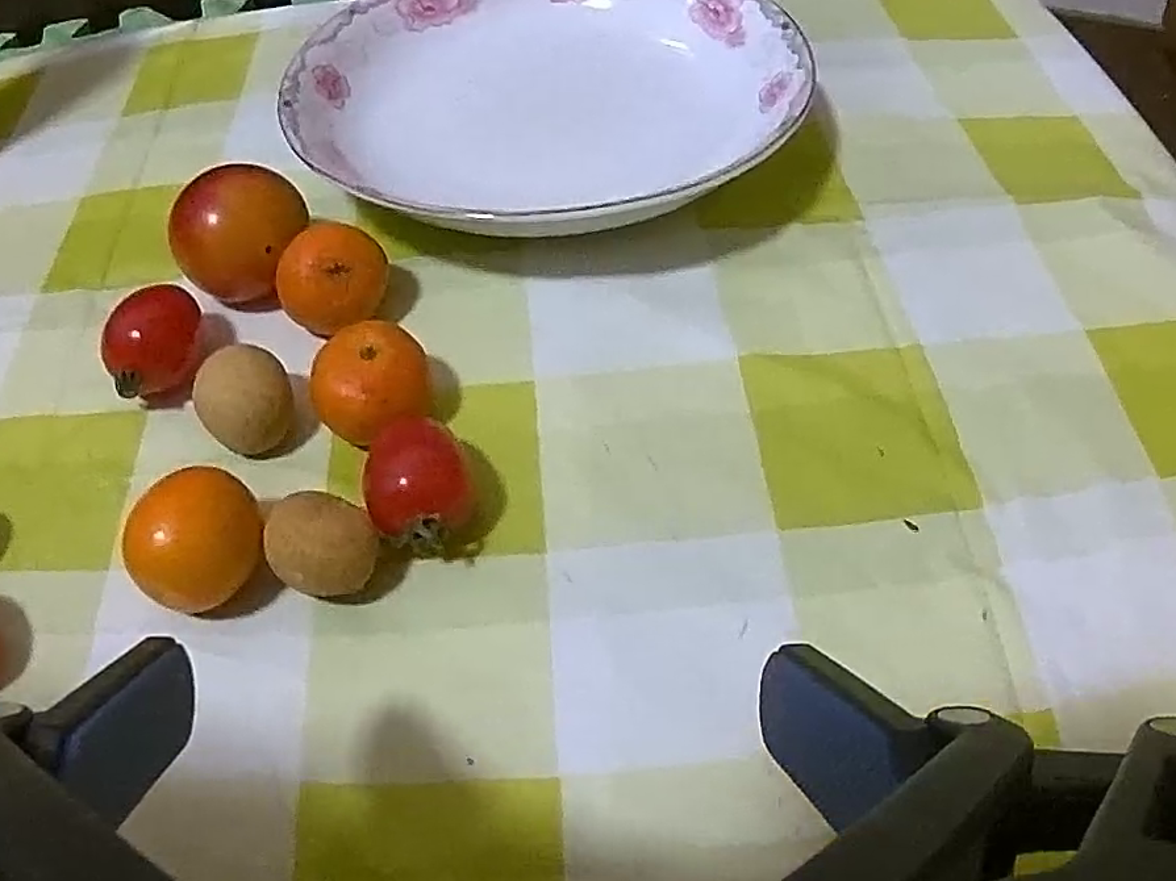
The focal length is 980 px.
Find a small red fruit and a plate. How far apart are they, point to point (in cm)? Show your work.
Small red fruit: pixel (147, 341), depth ≈ 26.7 cm
Plate: pixel (542, 92), depth ≈ 34.9 cm
Offset in the image plane ≈ 15.4 cm
Depth offset = 34.9 - 26.7 = 8.2 cm
Distance = √(offset in the image plane² + depth offset²) = √(15.4² + 8.2²) = 17.4 cm
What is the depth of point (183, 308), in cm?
27.4
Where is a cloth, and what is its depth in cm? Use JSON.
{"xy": [951, 400], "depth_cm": 24.8}
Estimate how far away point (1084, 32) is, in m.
0.782
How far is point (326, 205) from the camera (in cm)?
33.1
